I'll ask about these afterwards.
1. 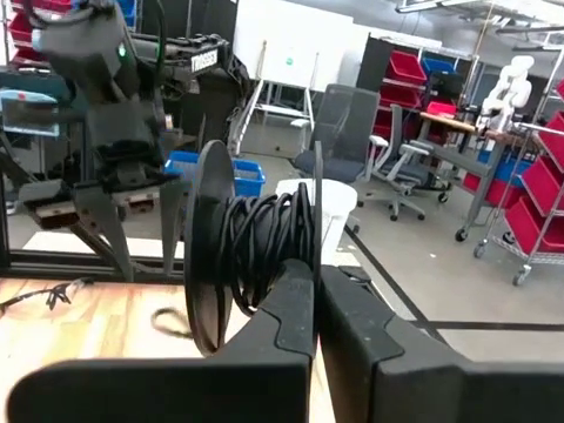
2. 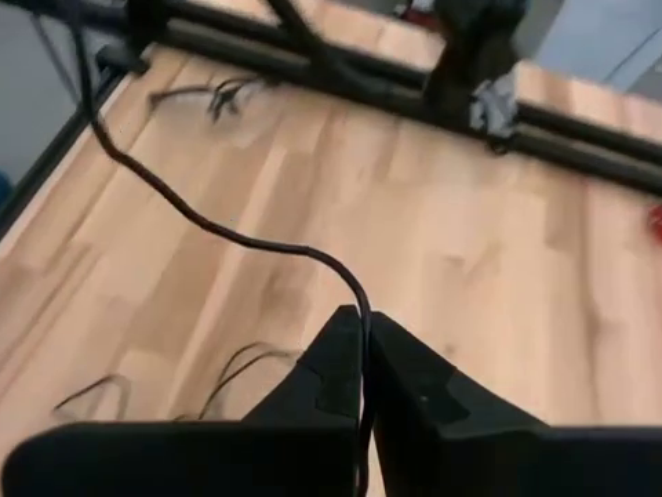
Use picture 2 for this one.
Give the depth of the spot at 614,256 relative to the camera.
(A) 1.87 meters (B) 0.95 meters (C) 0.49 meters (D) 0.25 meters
C

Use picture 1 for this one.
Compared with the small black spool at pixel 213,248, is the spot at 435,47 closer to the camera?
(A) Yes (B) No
B

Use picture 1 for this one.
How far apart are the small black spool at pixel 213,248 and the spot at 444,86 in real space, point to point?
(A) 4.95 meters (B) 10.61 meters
A

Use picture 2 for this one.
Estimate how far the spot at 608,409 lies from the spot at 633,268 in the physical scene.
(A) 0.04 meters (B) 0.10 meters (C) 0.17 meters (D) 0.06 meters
C

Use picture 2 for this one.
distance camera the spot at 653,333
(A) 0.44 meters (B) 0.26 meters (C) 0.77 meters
A

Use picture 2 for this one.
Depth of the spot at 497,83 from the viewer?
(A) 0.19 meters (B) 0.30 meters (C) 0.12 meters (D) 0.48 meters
D

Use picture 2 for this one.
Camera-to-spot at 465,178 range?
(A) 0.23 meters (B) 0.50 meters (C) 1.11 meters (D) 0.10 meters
B

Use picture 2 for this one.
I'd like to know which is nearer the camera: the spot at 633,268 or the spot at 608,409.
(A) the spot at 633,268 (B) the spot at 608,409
B

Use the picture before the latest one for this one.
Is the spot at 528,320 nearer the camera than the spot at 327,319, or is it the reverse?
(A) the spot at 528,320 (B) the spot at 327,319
B

